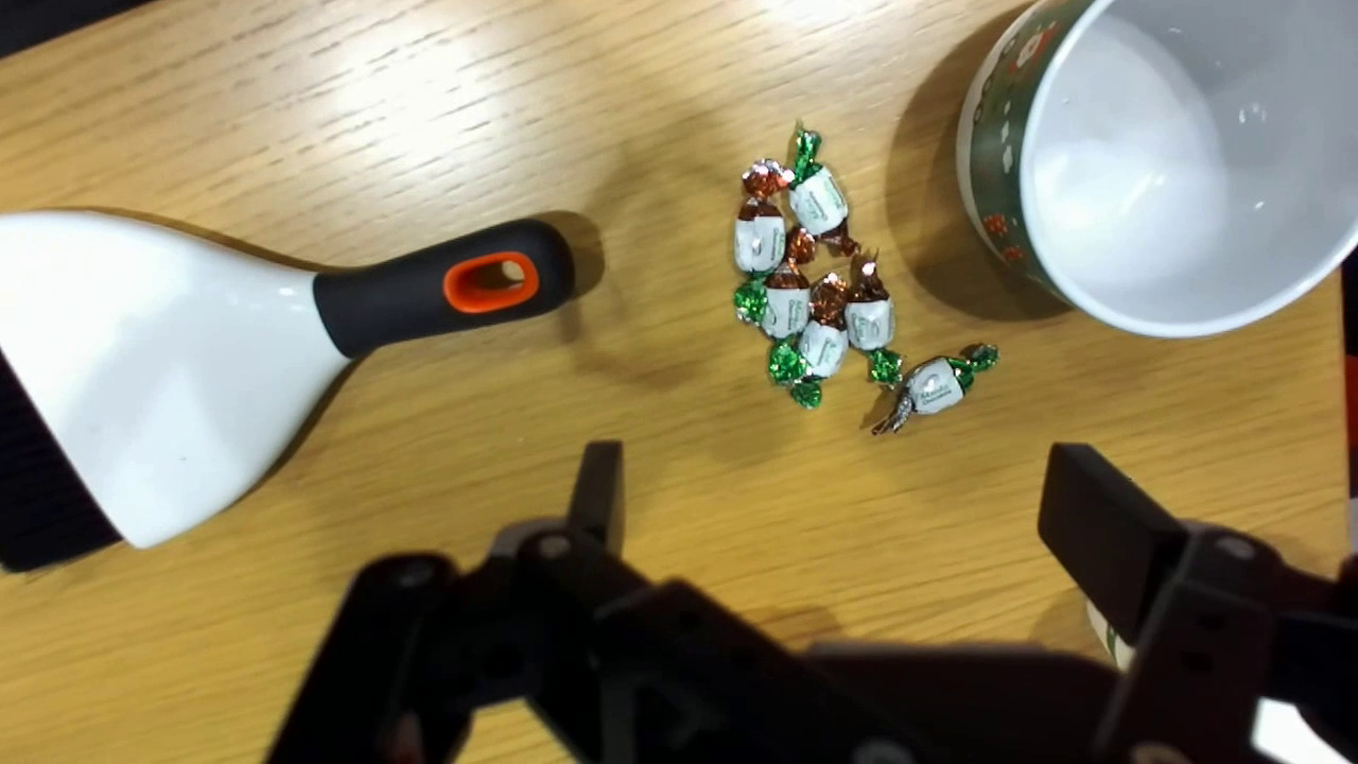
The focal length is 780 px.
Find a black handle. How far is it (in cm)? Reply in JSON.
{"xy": [421, 295], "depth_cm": 29.0}
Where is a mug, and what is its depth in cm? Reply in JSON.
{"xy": [1158, 136], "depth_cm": 30.5}
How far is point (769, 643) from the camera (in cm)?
8.9
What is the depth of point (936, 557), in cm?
37.6
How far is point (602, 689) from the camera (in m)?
0.098
